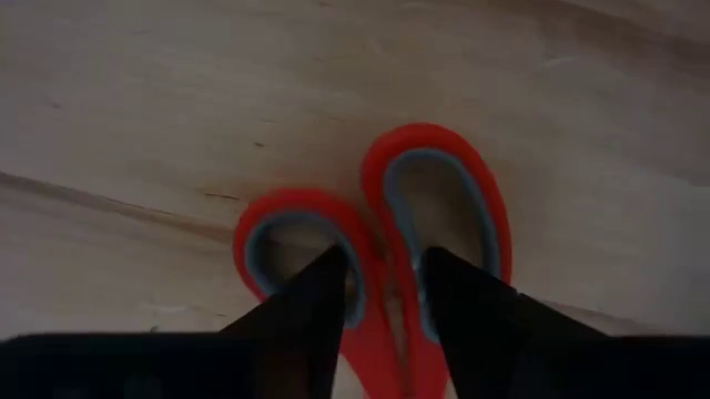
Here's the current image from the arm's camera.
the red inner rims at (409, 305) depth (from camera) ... 4.1in
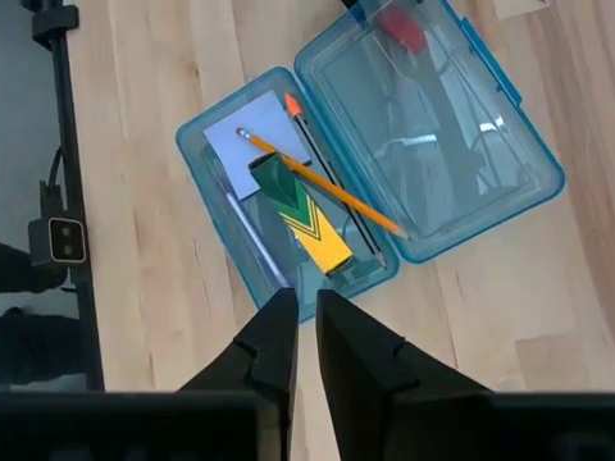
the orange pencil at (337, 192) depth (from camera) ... 13.6in
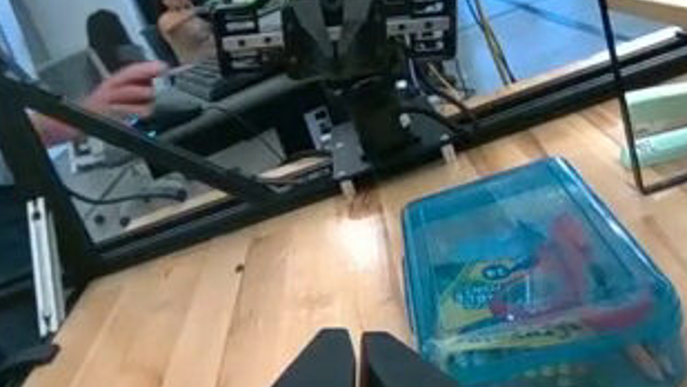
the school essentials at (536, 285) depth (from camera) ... 15.2in
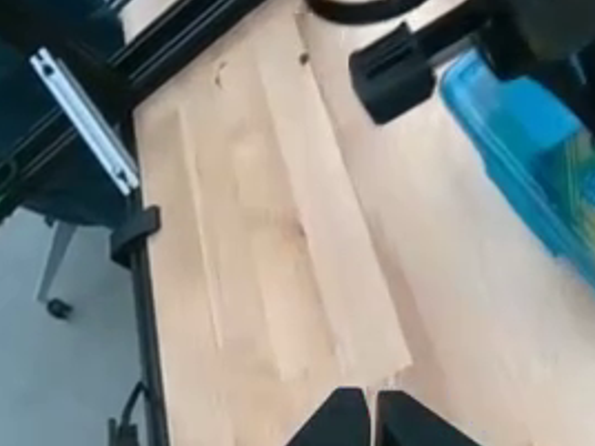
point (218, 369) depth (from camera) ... 20.2in
